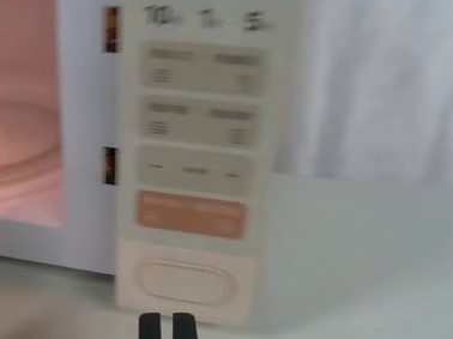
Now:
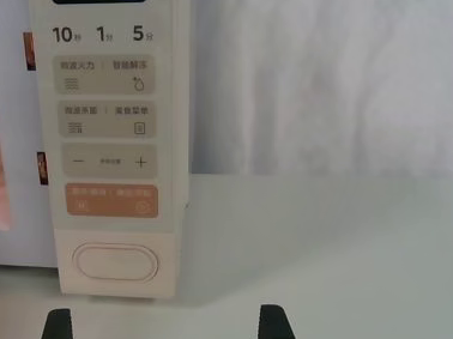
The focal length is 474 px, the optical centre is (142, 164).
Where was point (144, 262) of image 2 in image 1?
[216, 286]
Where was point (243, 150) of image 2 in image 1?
[307, 146]
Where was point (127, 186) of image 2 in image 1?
[210, 200]
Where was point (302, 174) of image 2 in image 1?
[368, 178]
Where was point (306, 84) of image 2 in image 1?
[388, 80]
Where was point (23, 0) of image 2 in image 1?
out of view
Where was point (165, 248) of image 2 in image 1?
[244, 273]
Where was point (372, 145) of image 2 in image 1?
[452, 155]
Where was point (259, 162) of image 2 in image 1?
[322, 161]
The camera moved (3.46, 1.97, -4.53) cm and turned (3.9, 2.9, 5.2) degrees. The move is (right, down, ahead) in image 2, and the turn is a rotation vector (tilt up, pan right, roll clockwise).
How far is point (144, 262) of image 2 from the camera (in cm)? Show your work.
In image 1: (216, 286)
Lens distortion: small
Corrected for the turn = (216, 286) rotated by (-3.9, -2.9, -5.2) degrees = (205, 314)
Disparity in x = 205 − 144 = 61 px
Pixels from centre = 205 − 142 = 63 px
Depth = (focal length × move right − pixels from centre × move ahead) / disparity = (474 × 3.46 − 63 × (-4.53)) / 61 = (1640.04 − (-285.39)) / 61 = 1925.43 / 61 = 31.6 cm
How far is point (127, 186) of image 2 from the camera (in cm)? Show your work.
In image 1: (210, 200)
Lens distortion: small
Corrected for the turn = (210, 200) rotated by (-3.9, -2.9, -5.2) degrees = (191, 227)
Disparity in x = 191 − 127 = 64 px
Pixels from centre = 191 − 142 = 49 px
Depth = (focal length × move right − pixels from centre × move ahead) / disparity = (474 × 3.46 − 49 × (-4.53)) / 64 = (1640.04 − (-221.97)) / 64 = 1862.01 / 64 = 29.1 cm
